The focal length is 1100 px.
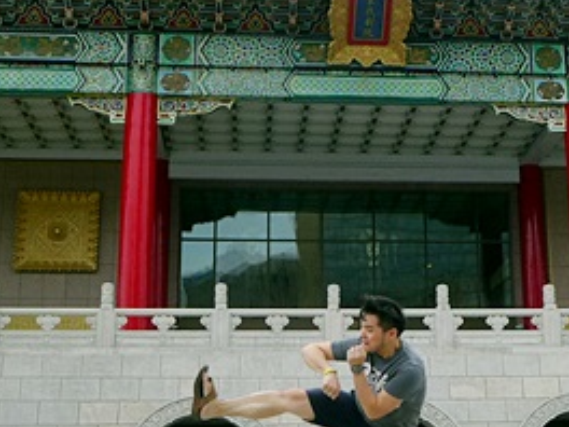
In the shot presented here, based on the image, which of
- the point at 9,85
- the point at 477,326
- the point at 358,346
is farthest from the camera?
the point at 477,326

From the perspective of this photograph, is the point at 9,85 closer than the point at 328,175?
Yes

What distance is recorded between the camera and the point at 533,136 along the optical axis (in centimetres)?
1987

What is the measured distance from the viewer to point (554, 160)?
2078cm

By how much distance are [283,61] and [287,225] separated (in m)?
5.26

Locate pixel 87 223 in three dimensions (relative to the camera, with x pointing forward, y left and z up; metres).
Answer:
(20.82, 3.60, -0.17)

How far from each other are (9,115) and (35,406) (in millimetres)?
7017

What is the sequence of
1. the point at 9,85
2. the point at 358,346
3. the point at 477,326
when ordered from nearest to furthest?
the point at 358,346, the point at 9,85, the point at 477,326

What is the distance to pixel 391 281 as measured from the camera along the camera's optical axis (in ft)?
69.7

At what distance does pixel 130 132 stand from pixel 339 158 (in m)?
5.72

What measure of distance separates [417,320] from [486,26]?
15.3ft

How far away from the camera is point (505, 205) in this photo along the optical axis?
69.9 feet

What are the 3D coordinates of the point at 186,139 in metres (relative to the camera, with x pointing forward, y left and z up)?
(20.26, 1.75, 1.36)

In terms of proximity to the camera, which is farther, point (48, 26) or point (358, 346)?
point (48, 26)

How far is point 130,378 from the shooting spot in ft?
45.4

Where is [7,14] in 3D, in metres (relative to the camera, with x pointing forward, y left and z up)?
(16.74, 4.06, 2.96)

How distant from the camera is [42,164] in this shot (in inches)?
831

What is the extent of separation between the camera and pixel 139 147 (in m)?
16.2

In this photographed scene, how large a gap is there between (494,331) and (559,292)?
6.73m

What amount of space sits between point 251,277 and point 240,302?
532 mm

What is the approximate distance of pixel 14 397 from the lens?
1371 cm

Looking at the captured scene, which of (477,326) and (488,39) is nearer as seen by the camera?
(488,39)

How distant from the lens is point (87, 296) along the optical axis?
20.7 m
